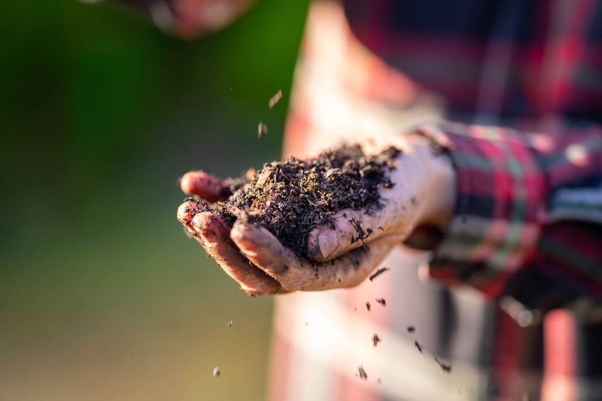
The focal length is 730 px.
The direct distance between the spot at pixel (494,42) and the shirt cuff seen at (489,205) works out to thirteen centimetres.
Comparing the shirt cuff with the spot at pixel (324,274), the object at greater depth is the shirt cuff.
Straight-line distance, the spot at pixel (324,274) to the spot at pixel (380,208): five centimetres.
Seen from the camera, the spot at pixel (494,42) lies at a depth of forty-eight centimetres.
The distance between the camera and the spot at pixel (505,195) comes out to forty-one centimetres.
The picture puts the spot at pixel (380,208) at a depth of thirty-six centimetres.
